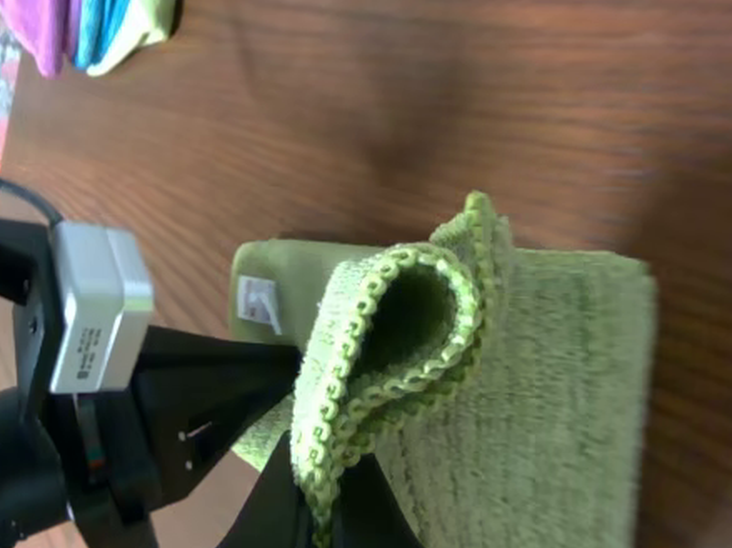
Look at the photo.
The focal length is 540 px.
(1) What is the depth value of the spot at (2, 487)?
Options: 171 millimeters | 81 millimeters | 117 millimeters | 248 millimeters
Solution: 171 millimeters
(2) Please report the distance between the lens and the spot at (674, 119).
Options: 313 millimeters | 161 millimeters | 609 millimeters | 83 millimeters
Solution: 161 millimeters
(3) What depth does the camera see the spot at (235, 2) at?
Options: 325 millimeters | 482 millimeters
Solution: 325 millimeters
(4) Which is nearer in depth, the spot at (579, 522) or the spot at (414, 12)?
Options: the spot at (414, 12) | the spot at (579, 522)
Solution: the spot at (579, 522)
